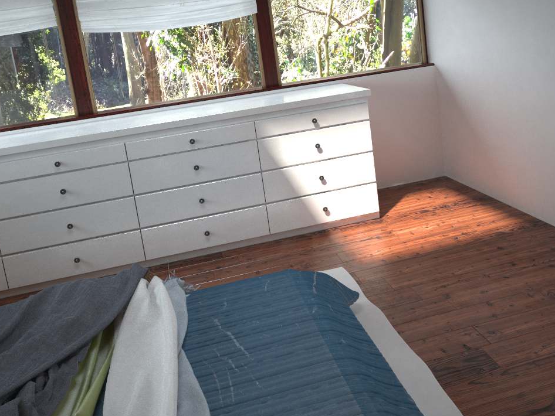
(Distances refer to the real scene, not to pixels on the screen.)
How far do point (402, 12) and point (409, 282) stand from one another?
223 cm

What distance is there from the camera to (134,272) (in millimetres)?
2177

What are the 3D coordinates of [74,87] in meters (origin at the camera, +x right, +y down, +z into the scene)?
(-1.42, -0.83, 3.50)

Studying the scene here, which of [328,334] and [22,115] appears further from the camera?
[22,115]

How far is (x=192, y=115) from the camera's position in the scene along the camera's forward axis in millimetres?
3119

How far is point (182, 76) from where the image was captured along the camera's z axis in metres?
3.63

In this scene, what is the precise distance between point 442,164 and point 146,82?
2395 millimetres

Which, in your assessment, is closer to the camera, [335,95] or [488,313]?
[488,313]

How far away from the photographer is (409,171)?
4090 mm

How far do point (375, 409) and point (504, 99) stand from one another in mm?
2375

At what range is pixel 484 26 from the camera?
3.16 metres

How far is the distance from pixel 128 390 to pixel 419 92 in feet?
10.2

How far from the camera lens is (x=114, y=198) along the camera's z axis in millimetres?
3089

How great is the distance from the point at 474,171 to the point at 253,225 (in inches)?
66.2

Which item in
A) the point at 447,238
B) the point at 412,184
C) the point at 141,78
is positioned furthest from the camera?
the point at 412,184

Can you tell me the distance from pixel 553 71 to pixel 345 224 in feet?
5.12

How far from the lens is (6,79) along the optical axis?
11.2 feet

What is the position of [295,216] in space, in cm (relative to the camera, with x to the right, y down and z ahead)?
(12, 5, 336)

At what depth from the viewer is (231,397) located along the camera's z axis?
160cm

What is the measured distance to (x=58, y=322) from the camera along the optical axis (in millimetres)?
1833

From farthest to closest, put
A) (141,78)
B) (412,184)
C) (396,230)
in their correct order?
(412,184), (141,78), (396,230)

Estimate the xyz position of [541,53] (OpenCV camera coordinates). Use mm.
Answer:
(1473, -853, 2735)

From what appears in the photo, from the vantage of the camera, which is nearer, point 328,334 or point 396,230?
point 328,334
